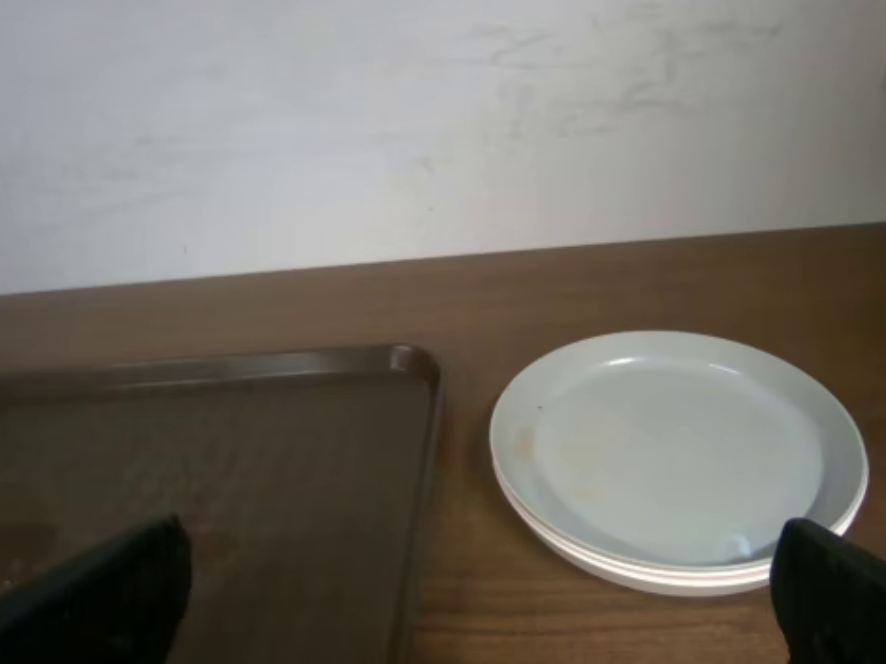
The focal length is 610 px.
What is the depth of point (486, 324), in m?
0.49
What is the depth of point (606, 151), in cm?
57.0
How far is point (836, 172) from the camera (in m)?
0.57
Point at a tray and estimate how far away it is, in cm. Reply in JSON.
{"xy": [271, 444], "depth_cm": 38.7}
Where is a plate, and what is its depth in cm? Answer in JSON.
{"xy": [674, 441], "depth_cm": 34.2}
